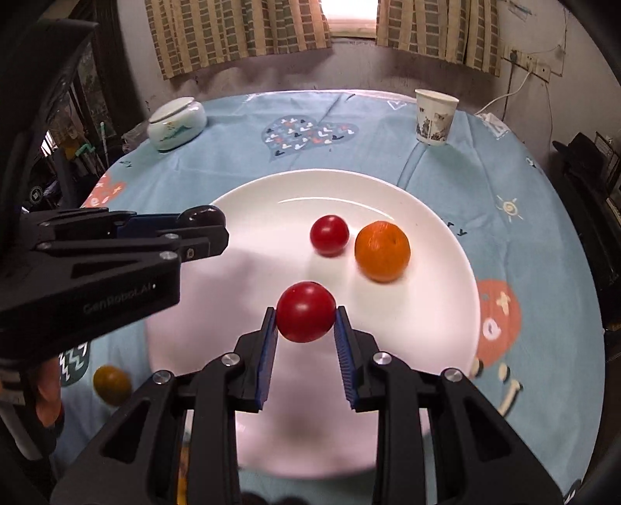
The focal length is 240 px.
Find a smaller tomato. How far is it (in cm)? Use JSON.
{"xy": [329, 235], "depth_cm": 18.7}
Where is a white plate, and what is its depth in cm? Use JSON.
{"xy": [435, 311], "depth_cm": 15.8}
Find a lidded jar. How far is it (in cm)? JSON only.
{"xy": [177, 123], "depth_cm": 36.6}
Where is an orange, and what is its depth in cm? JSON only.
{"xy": [382, 251], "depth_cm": 16.4}
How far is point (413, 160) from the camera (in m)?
0.286
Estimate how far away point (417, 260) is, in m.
0.185
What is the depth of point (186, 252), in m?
0.108
